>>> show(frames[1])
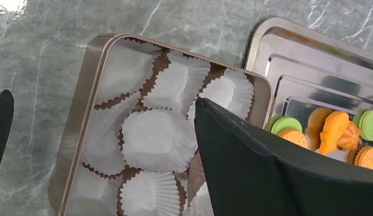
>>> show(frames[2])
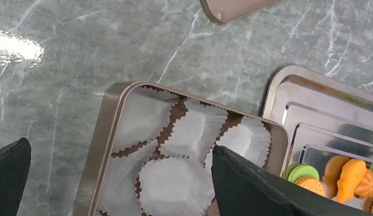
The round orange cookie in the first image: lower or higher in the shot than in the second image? Higher
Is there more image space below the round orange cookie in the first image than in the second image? Yes
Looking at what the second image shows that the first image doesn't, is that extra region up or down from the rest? Up
